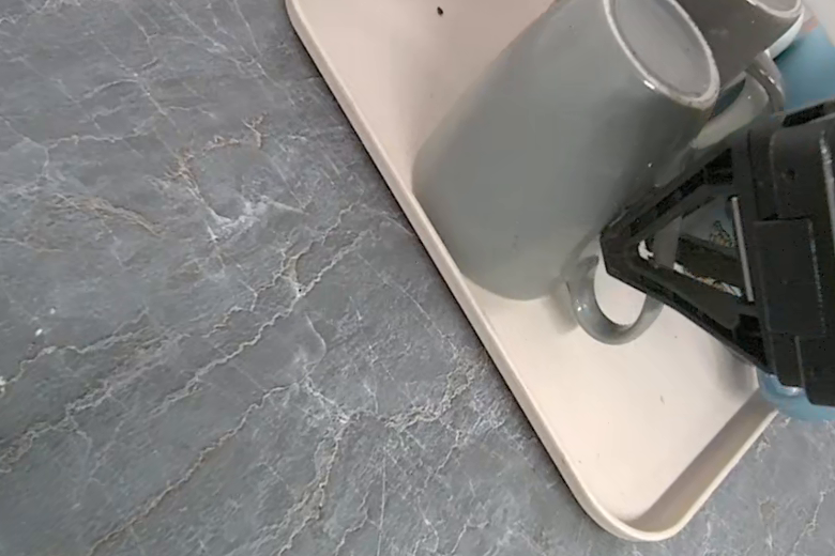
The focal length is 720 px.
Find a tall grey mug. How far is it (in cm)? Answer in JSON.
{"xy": [590, 101], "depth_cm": 23.2}
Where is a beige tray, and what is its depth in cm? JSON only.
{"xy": [647, 416], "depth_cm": 31.0}
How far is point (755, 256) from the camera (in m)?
0.180
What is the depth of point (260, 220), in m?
0.250
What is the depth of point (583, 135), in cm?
23.9
